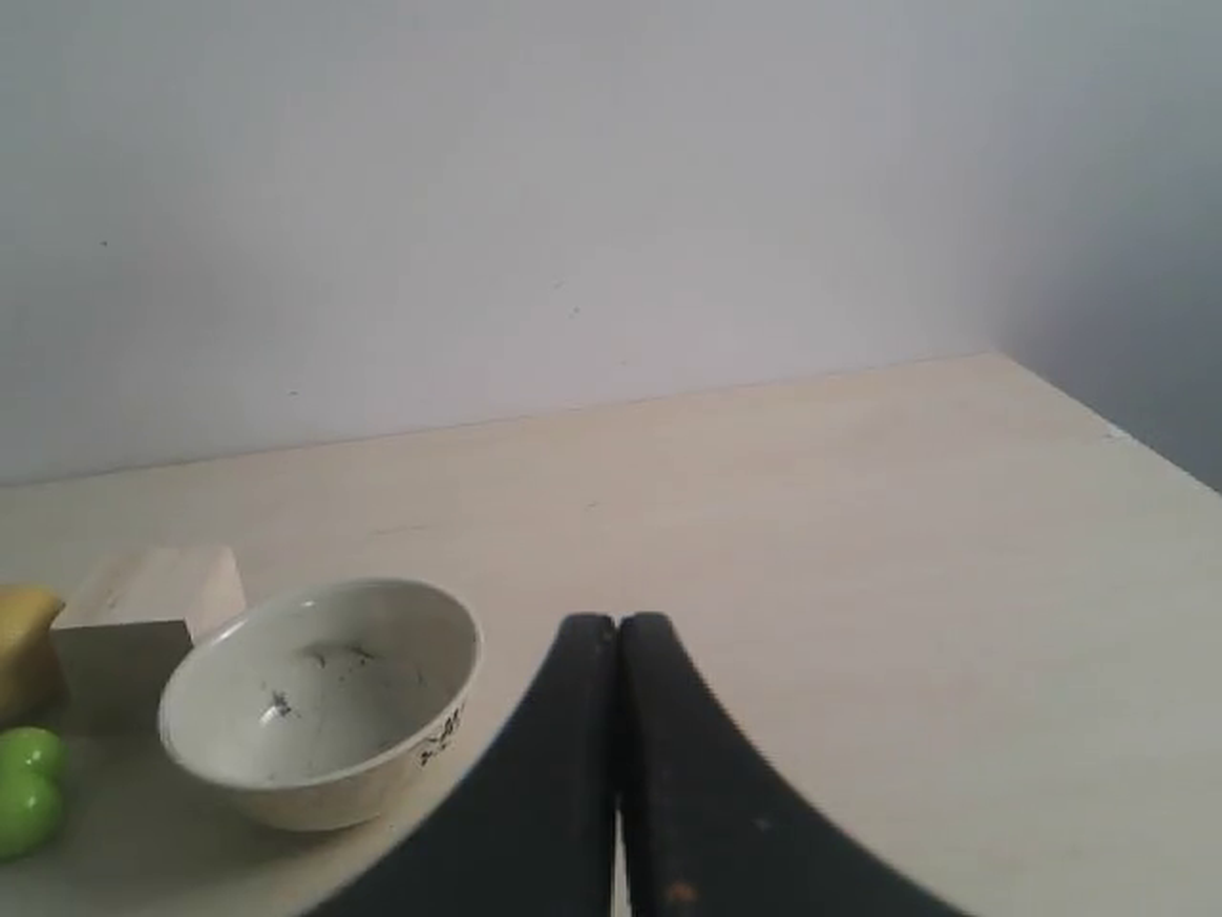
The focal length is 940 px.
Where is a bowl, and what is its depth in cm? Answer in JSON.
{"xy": [316, 705], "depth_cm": 42.4}
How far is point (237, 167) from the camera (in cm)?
59.5
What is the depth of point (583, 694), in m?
0.09
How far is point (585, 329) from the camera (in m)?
0.68
